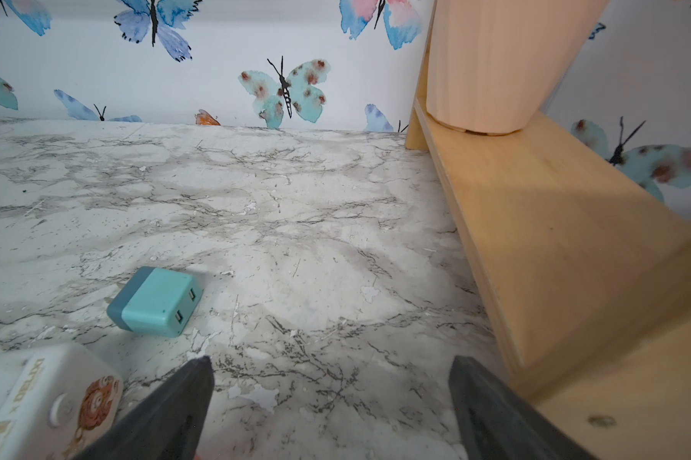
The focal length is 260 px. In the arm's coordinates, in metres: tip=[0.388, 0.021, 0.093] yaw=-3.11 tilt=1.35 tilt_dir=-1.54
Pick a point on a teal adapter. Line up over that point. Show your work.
Teal adapter: at (154, 305)
Spot straight below the gripper: (320, 443)
Gap right in the image ≈ -0.119 m
Gap up in the image ≈ 0.065 m
Image right, in the arm's axes = (cos(yaw), sin(yaw)) = (cos(-3.11), sin(-3.11)) = (-1.000, -0.032)
Image up, in the arm's axes = (-sin(yaw), cos(yaw)) = (0.032, -1.000)
Move = gap right · image right + gap up · image up = -0.119 · (-1.000, -0.032) + 0.065 · (0.032, -1.000) = (0.121, -0.061) m
New position = tip + move = (0.388, 0.021) + (0.121, -0.061) = (0.509, -0.040) m
Distance to move = √(0.121² + (-0.061)²) = 0.136 m
Lined up already (within 0.02 m)? 0.136 ≥ 0.02, so no
